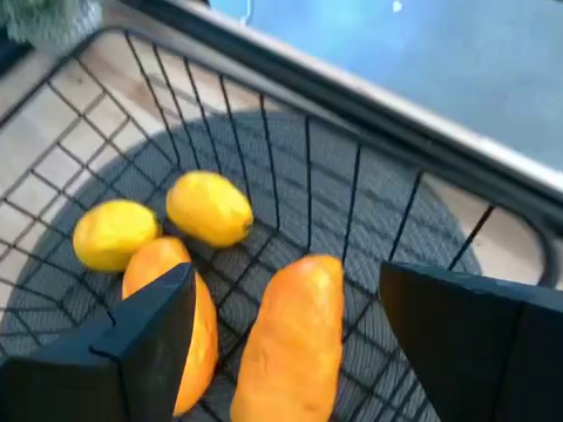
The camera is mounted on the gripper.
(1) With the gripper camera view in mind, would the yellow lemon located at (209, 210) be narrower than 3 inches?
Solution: yes
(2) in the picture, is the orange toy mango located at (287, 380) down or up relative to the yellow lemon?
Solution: down
